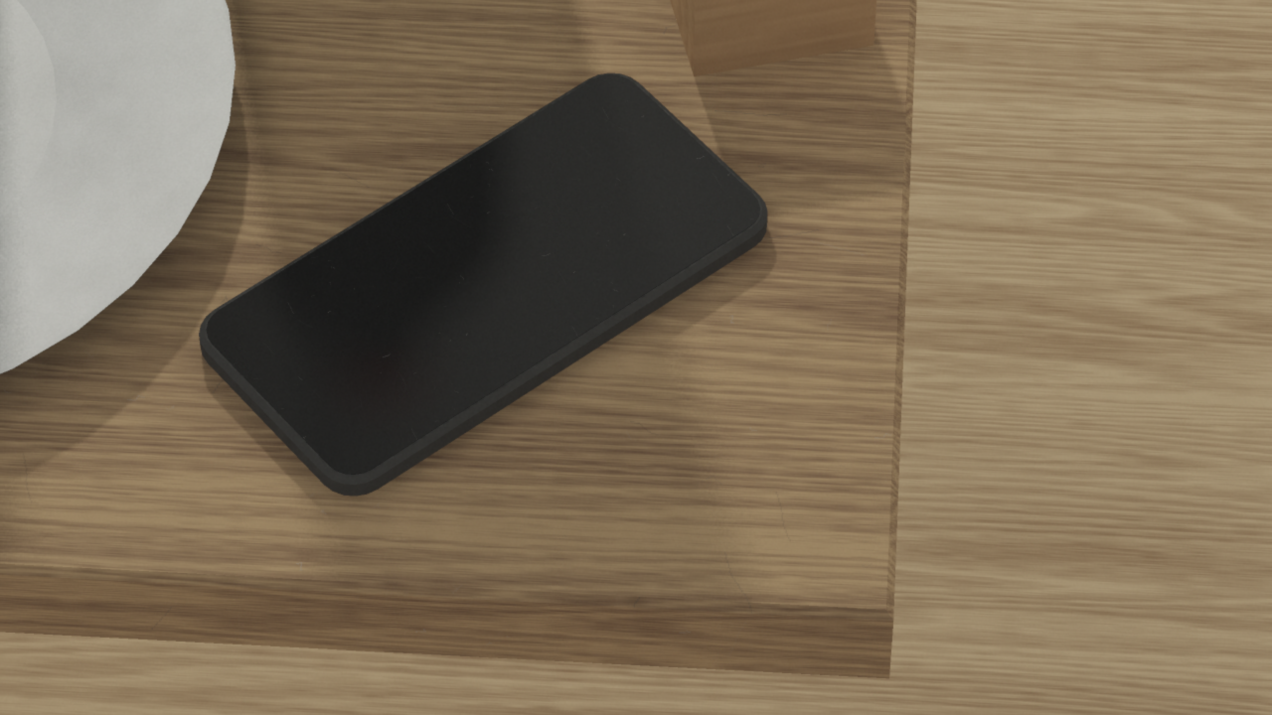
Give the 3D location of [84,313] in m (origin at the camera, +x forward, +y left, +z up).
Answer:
(1.269, 0.142, 0.011)

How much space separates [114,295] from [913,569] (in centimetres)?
83.4

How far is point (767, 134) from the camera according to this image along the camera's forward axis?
4.348ft

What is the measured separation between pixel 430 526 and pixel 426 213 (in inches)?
3.78

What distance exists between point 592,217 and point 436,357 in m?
0.06

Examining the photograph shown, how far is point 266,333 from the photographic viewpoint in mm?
1274

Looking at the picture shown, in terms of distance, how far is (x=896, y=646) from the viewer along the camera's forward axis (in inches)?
80.18

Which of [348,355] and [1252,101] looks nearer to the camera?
[348,355]

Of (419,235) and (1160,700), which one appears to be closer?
(419,235)

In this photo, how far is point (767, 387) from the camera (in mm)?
1273

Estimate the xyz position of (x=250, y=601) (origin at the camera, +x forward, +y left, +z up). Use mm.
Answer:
(1242, 97, -62)

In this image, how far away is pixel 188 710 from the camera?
6.619 feet

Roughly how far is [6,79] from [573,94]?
0.505 ft

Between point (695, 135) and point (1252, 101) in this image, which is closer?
point (695, 135)

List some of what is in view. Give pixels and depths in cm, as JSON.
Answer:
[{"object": "phone", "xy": [481, 282], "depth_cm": 128.4}]

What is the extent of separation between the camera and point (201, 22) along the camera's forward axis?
1.33 metres

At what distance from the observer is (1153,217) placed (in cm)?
217.5

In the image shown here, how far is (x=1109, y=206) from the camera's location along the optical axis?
2.18 meters
